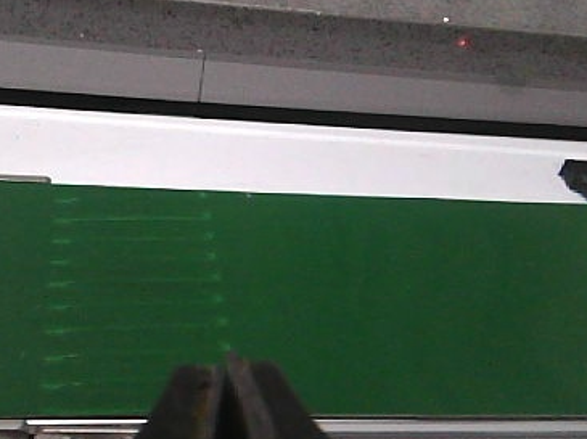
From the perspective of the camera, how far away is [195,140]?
1.926 ft

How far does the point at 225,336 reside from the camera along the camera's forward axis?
1.147 feet

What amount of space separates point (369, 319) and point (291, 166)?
0.752 ft

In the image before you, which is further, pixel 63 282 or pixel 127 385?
pixel 63 282

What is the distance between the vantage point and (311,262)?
39.9cm

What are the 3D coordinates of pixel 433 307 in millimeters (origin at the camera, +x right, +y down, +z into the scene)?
(67, 43, 389)

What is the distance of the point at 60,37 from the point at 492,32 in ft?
1.03

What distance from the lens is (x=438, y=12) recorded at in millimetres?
600

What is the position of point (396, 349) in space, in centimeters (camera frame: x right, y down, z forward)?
(4.6, 5.9, 36.3)

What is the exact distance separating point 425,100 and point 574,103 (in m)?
0.12

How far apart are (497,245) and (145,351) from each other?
0.677 ft

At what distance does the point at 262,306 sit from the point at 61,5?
0.29 meters

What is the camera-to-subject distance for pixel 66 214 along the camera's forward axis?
392 mm

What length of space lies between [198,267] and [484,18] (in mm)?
337

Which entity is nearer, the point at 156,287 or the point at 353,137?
the point at 156,287

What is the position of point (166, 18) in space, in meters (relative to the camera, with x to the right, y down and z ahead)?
(-0.089, -0.141, 0.552)

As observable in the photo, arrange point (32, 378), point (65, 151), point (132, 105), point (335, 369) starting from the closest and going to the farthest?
1. point (32, 378)
2. point (335, 369)
3. point (65, 151)
4. point (132, 105)

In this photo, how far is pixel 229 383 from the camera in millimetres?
115

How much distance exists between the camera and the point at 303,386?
13.27 inches

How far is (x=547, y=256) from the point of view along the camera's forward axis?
439mm

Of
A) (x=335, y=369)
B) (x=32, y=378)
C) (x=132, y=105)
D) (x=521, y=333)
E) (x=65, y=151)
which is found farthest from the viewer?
(x=132, y=105)

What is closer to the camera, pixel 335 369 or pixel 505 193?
pixel 335 369

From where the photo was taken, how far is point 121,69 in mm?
579
